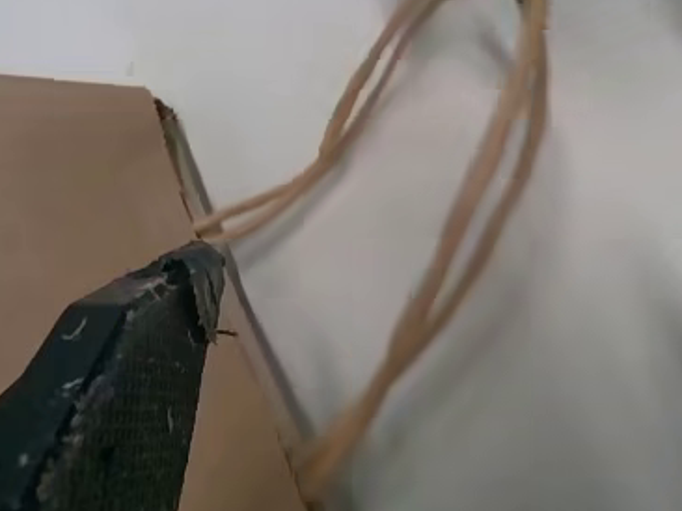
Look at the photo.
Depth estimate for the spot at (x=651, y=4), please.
approximately 0.168 m
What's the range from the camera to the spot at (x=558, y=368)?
approximately 0.144 m
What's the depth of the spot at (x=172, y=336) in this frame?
approximately 0.089 m
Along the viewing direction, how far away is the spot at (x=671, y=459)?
approximately 0.128 m
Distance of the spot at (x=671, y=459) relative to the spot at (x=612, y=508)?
approximately 0.014 m
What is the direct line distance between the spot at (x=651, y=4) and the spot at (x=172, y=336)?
approximately 0.143 m
